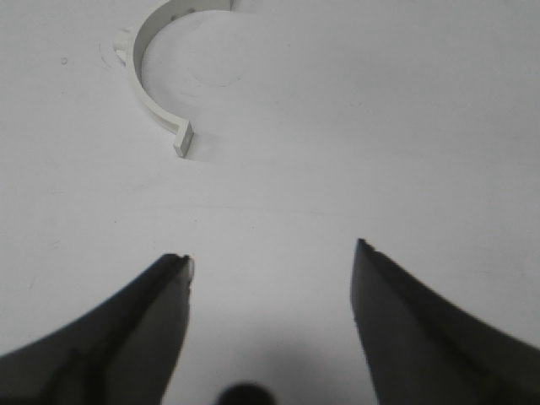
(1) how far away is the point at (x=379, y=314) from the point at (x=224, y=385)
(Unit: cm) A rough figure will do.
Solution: about 19 cm
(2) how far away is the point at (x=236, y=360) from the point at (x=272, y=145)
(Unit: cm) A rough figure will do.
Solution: about 15 cm
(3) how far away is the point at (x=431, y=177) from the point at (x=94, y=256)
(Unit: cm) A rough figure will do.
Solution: about 24 cm
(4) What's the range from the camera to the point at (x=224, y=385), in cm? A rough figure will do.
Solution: about 26 cm
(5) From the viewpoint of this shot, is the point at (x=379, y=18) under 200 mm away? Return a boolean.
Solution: false
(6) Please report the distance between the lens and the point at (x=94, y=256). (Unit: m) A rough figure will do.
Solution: about 0.27 m
